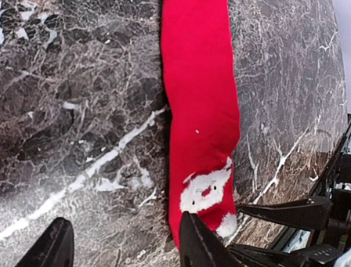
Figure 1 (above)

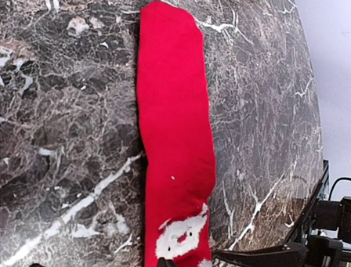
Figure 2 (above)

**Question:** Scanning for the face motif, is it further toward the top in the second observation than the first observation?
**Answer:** no

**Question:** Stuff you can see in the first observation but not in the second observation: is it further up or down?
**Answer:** down

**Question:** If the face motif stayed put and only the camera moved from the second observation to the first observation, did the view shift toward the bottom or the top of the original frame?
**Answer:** the bottom

